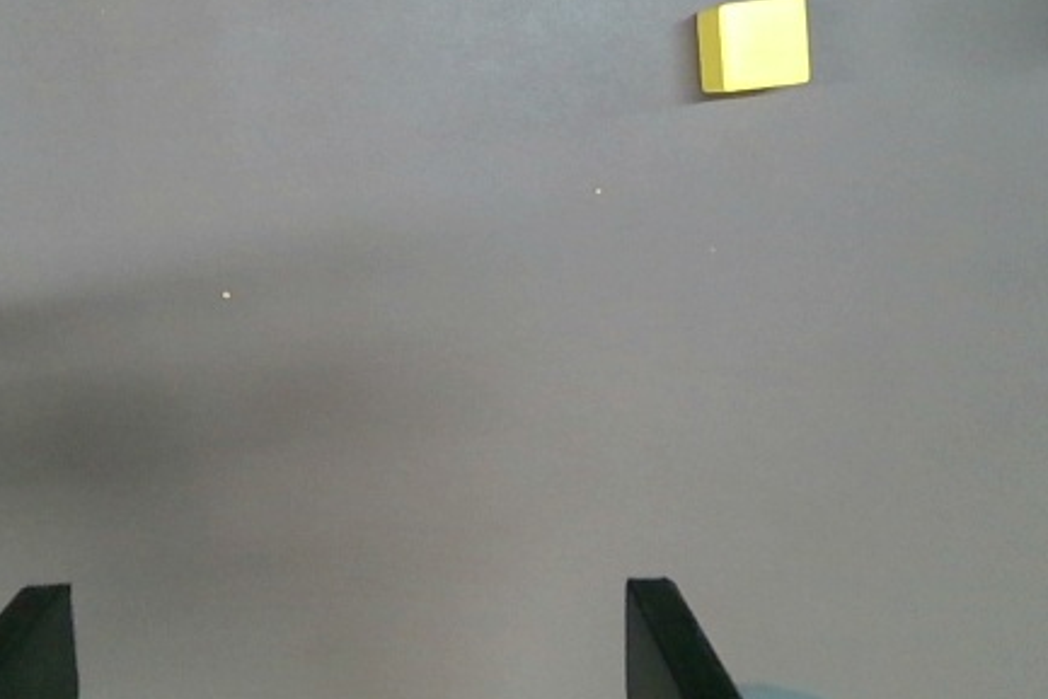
Planning a pinch grasp on the block: how wide is it (cm)? Digits only.

6.2

